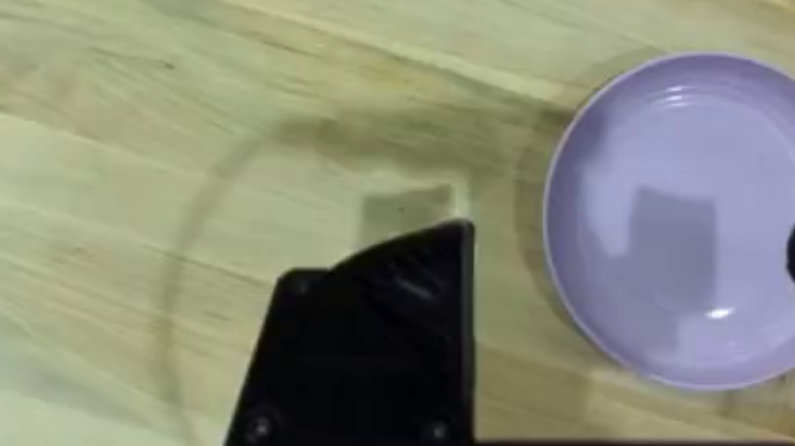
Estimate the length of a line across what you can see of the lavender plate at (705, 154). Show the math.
True size ≈ 17.5 cm
Edge pixels: (633, 370), (768, 68)
Apparent size = √((768 − 633)² + (370 − 68)²) = 331 px
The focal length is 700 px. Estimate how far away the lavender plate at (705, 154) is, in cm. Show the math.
Depth = focal length × true size ÷ apparent size = 700 × 17.5 ÷ 331 = 37.0 cm
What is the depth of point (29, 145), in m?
0.37
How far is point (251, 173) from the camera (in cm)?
37.7
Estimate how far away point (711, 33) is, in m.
0.39
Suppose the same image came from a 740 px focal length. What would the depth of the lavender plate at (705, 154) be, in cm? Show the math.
Depth = focal length × true size ÷ apparent size = 740 × 17.5 ÷ 331 = 39.1 cm
